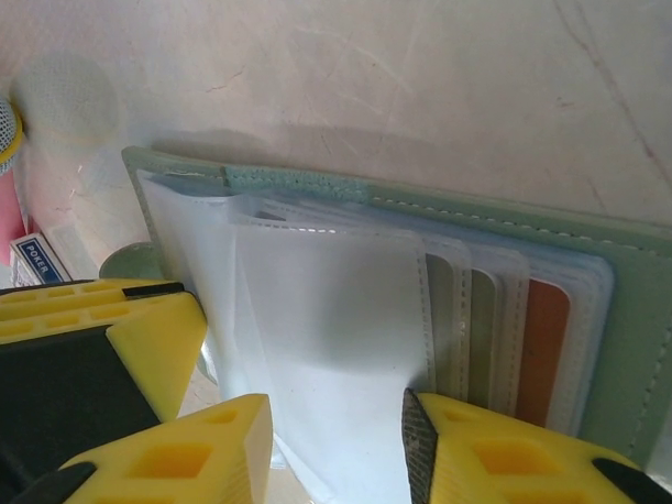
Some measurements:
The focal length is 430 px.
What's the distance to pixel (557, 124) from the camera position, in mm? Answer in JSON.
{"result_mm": 65}
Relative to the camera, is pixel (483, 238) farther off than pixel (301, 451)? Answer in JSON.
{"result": false}
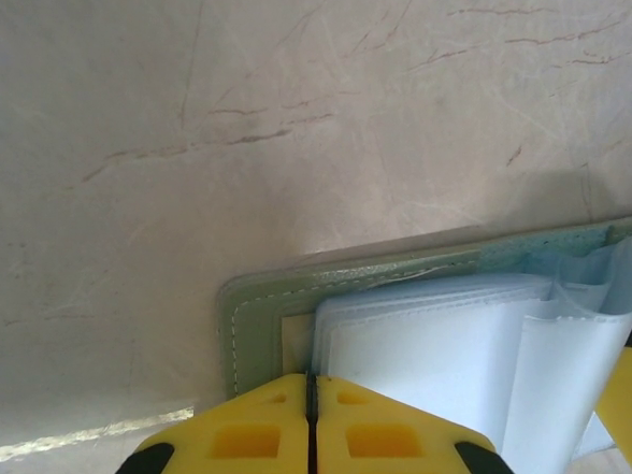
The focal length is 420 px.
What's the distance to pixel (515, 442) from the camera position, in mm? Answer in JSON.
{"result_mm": 118}
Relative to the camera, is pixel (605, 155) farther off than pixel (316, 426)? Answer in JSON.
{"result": true}
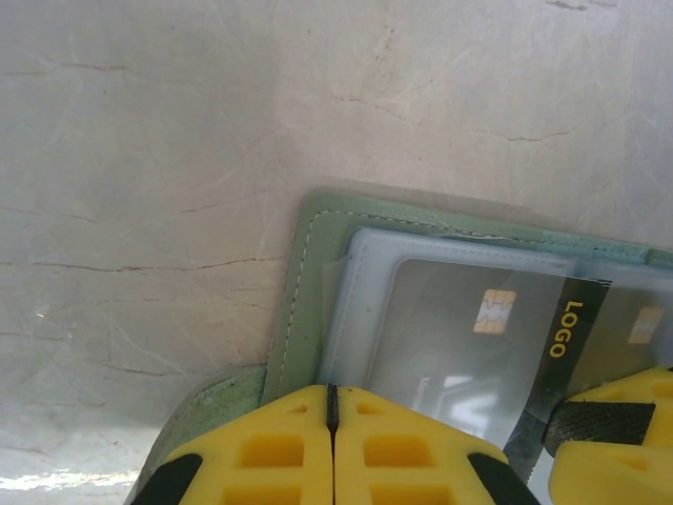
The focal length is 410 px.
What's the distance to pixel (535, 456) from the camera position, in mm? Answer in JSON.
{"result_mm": 113}
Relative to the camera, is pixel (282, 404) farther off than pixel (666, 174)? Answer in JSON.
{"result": false}
